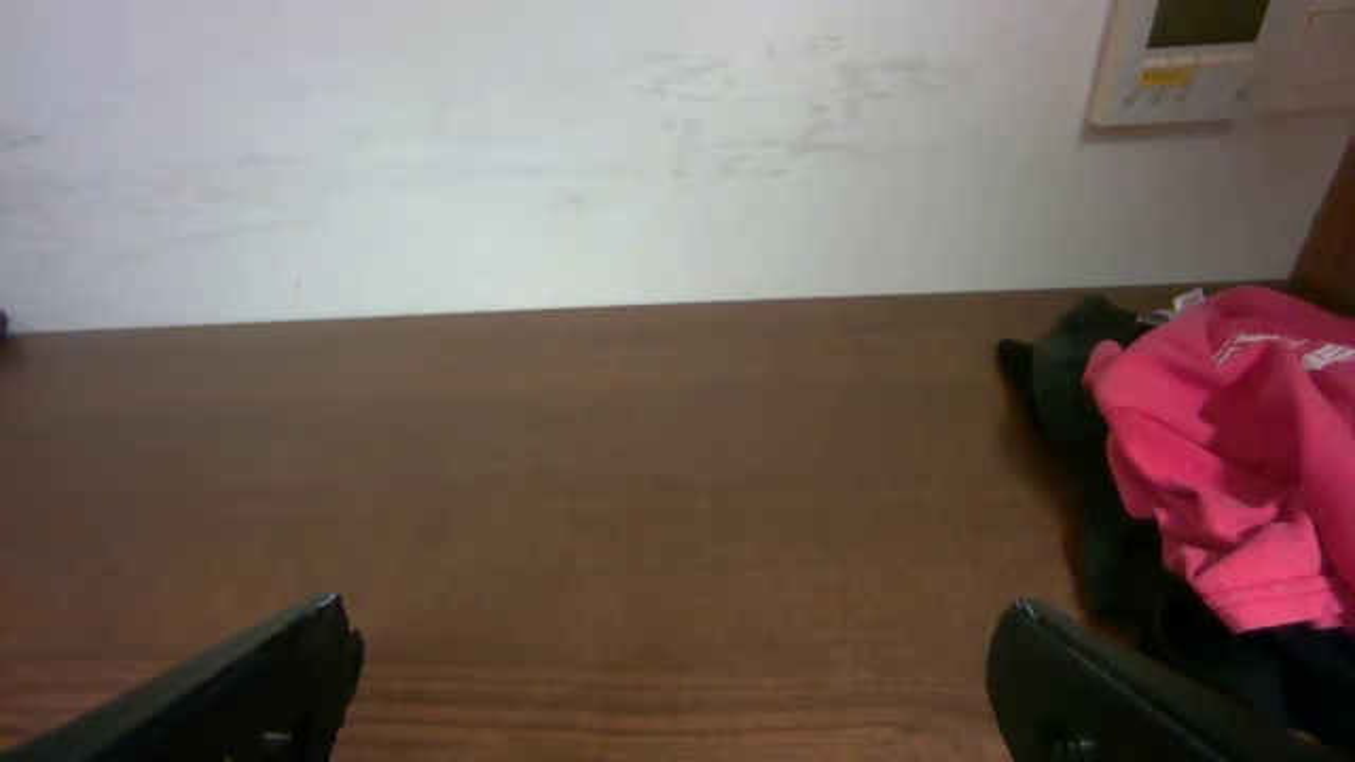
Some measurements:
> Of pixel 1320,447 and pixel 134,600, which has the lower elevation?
Pixel 134,600 is lower.
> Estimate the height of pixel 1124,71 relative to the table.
It's 178 mm up.
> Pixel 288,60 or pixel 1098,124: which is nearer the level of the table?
It's pixel 1098,124.
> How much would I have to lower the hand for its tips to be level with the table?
The tips are 171 mm up.
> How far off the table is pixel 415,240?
Its height is 69 mm.
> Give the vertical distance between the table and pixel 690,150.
It's 132 mm up.
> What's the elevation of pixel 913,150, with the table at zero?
It's 124 mm up.
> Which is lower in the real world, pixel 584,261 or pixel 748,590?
Pixel 748,590 is lower.
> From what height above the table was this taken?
The camera is at 247 mm.
